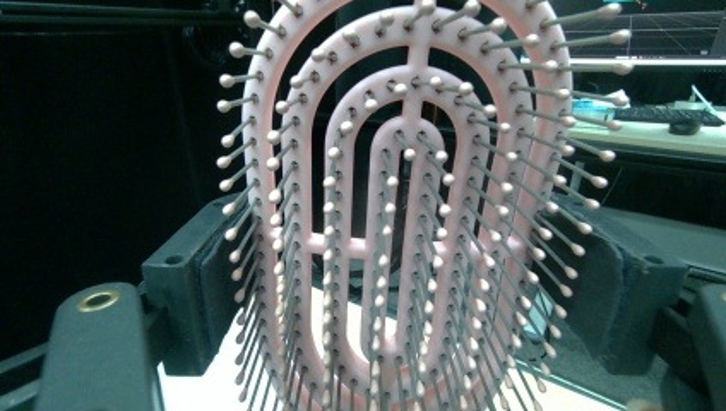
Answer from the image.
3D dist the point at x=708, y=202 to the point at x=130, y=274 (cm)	190.1
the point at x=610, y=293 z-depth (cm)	7.1
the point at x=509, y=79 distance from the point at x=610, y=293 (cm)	4.9
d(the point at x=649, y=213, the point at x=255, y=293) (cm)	165.7
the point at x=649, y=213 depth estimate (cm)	135.3
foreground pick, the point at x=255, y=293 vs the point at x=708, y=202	point at x=255, y=293
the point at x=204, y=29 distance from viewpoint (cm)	118.6
